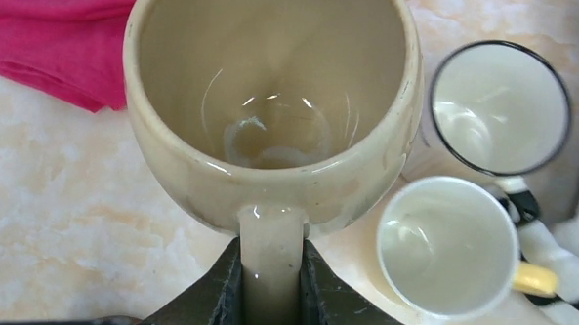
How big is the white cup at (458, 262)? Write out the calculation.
Physical span: about 8.1 cm
Opposite edges: (402, 188), (492, 306)
Span in the image = sqrt((492 - 402)^2 + (306 - 188)^2) = 148 px
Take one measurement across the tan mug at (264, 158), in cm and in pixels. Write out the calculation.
Physical span: about 7.9 cm
Opposite edges: (144, 158), (405, 158)
Span in the image = 405 - 144 = 261 px
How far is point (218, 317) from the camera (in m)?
0.082
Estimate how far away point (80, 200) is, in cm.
34.6
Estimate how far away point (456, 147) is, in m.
0.351
